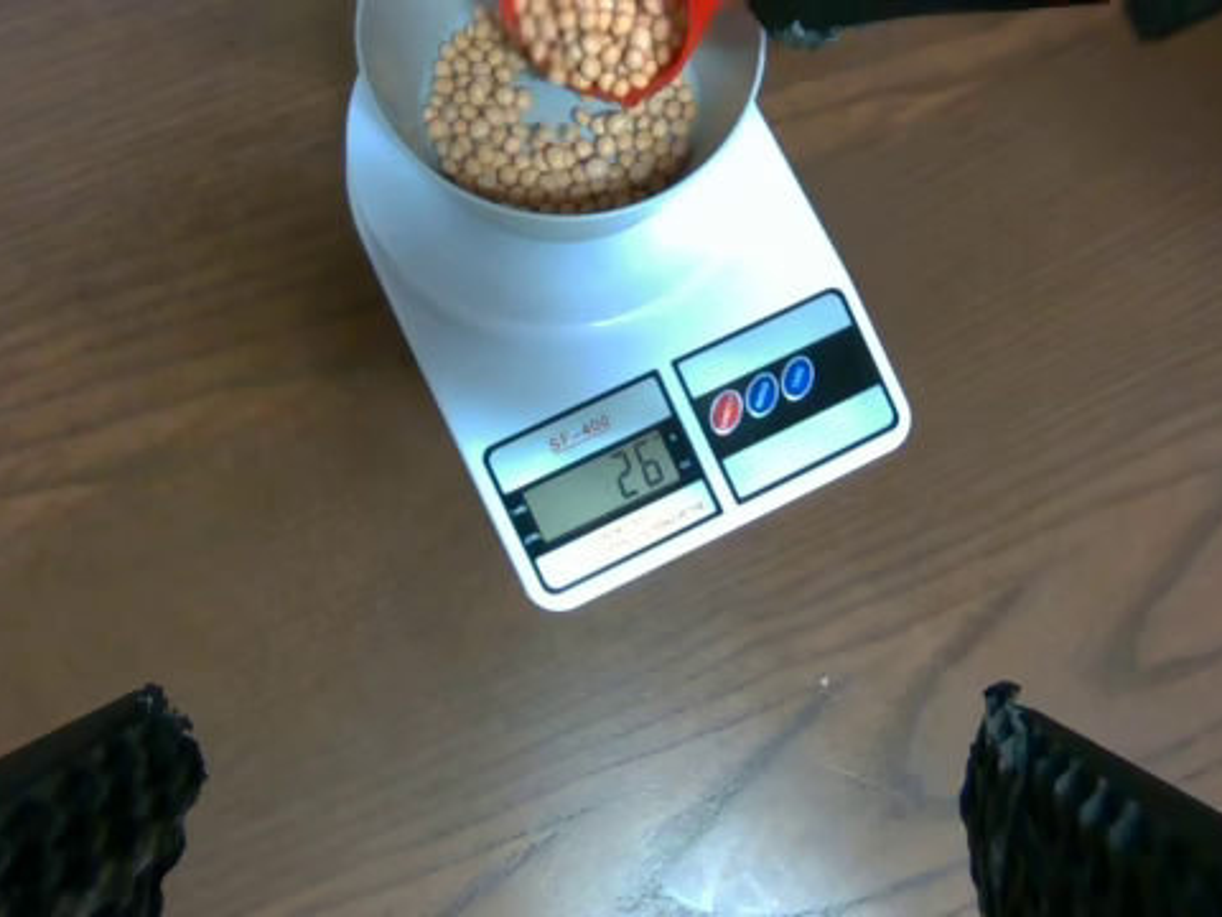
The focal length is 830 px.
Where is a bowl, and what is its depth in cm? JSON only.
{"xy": [729, 85], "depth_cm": 25.9}
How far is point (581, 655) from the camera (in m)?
0.297
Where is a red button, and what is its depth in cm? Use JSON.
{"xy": [729, 406], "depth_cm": 29.2}
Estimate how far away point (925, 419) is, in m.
0.315
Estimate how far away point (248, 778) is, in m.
0.286
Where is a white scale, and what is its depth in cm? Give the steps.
Location: (658, 368)
Edge pixels: (420, 365), (797, 186)
Span in the image = √((797 - 420)² + (365 - 186)²) = 417 px
True span ≈ 15.1 cm
Depth = focal length × true span / span in the image = 830 × 15.1 / 417 = 30.1 cm
